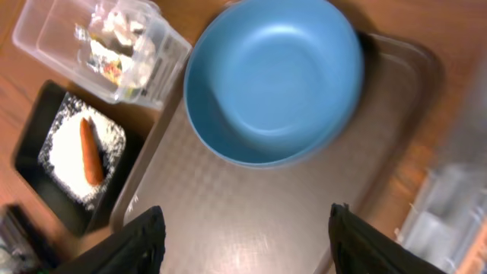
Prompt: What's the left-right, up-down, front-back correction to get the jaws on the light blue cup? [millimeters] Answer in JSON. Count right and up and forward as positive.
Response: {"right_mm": 39, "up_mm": 8, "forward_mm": 248}

